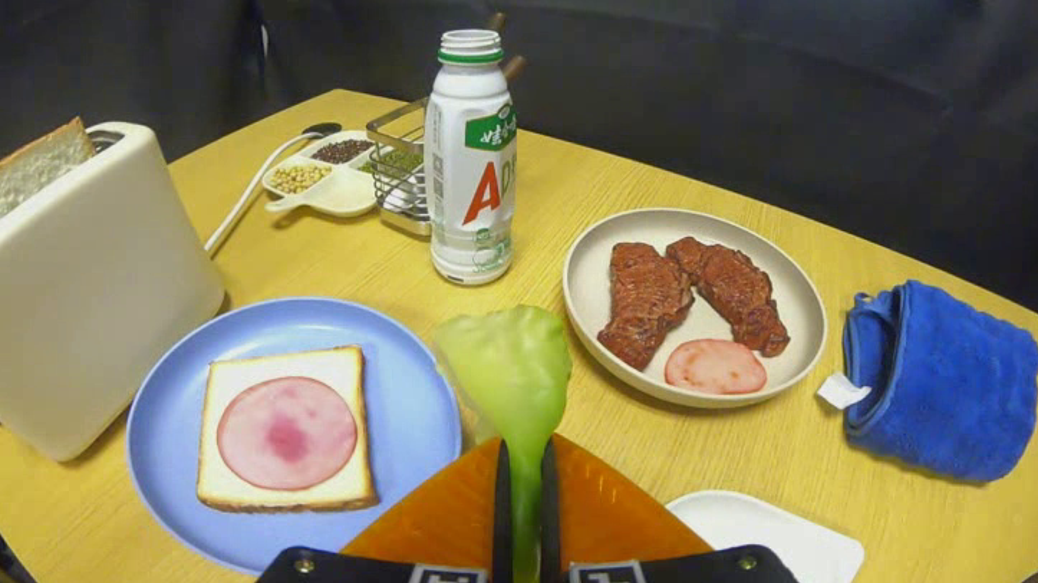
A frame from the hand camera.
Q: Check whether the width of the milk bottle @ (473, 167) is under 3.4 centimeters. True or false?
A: false
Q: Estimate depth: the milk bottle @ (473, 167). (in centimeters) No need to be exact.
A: 29 centimeters
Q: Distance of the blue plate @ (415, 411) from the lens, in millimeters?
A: 241 millimeters
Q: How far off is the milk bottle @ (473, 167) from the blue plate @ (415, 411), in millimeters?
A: 176 millimeters
